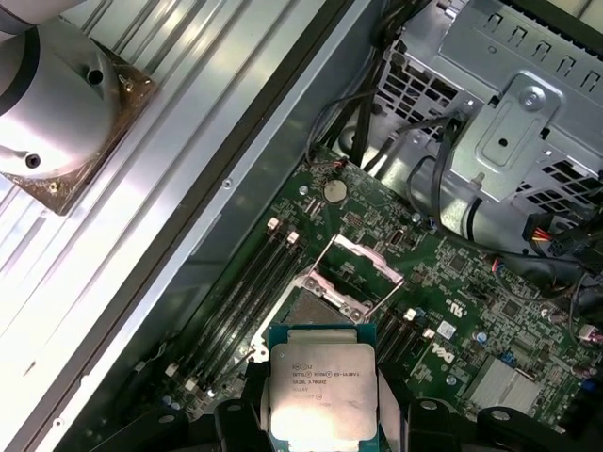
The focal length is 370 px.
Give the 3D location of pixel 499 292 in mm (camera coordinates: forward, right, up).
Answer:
(318, 170, -53)

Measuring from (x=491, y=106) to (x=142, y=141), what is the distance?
0.299 meters

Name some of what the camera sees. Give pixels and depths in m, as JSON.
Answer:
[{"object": "cpu", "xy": [322, 395], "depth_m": 0.143}]

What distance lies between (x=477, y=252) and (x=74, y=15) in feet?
1.456

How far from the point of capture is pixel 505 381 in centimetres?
30.4

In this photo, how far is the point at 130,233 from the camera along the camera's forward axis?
1.145ft

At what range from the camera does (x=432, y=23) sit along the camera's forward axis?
25.7cm

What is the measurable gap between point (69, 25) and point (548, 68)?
391 millimetres

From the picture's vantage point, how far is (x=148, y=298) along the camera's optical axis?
0.176 meters

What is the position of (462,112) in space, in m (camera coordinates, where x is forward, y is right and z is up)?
(0.273, 0.119, 0.087)

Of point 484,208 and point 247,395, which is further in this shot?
point 484,208

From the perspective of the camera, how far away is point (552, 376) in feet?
1.017

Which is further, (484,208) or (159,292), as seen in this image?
(484,208)

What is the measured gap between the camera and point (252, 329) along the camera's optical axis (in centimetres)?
32.0

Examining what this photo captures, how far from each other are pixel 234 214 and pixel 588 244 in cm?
23.4

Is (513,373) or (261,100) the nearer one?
(261,100)

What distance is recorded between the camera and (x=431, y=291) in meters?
0.320

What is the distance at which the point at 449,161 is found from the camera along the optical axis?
25.1 cm
